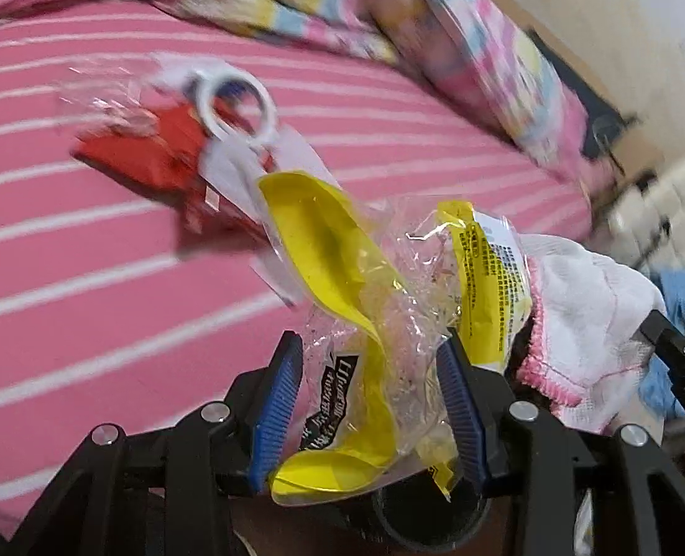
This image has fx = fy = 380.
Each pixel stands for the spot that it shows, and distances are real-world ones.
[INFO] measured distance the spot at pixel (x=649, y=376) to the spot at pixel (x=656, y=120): 46.6 inches.
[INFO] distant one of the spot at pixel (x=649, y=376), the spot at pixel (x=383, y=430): The spot at pixel (x=649, y=376).
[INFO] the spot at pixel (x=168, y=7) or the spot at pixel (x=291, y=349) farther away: The spot at pixel (x=168, y=7).
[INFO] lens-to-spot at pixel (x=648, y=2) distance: 36.9 inches.
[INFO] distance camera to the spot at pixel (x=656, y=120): 44.6 inches.
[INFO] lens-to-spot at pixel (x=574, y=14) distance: 48.4 inches.
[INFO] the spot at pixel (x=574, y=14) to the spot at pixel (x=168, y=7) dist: 68.8 inches.
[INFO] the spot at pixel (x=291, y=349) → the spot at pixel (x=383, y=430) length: 1.9 inches.
